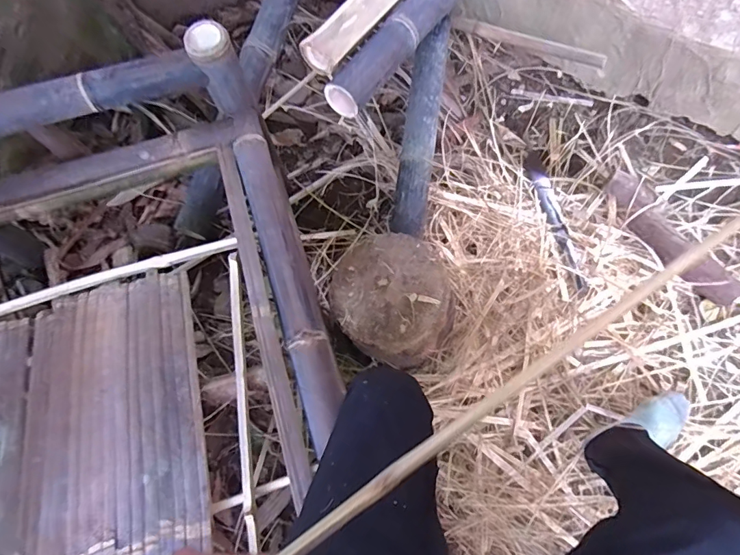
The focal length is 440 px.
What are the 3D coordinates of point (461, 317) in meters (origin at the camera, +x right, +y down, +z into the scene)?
(0.212, 0.092, 0.992)

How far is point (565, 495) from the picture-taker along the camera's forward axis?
85.9 cm

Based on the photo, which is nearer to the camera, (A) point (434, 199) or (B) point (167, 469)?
(B) point (167, 469)

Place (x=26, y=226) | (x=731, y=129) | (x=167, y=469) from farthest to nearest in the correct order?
(x=26, y=226), (x=731, y=129), (x=167, y=469)

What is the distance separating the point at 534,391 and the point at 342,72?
785 millimetres

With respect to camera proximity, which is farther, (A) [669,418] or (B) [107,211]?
(B) [107,211]

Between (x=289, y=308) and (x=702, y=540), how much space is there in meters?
0.610

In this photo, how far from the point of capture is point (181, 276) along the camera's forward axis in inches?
30.99

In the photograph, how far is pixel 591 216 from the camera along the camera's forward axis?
43.16 inches

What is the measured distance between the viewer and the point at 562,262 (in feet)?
3.433

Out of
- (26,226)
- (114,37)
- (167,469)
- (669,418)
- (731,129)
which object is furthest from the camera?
(114,37)

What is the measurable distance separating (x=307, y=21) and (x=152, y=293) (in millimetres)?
1061

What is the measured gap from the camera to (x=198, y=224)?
119.1 centimetres

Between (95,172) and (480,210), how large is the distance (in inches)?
33.09

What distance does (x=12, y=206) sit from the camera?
0.893 meters

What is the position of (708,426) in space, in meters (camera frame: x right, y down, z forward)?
(0.725, 0.318, 0.883)

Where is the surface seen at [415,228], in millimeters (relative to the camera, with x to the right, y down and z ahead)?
(109, -114, 1043)

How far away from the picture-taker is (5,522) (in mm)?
622

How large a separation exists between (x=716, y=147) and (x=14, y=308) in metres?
1.577

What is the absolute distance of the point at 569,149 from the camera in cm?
119.4

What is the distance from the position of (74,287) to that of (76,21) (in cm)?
84.1

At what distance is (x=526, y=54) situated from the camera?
127.9 cm

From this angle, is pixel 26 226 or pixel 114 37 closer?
pixel 26 226
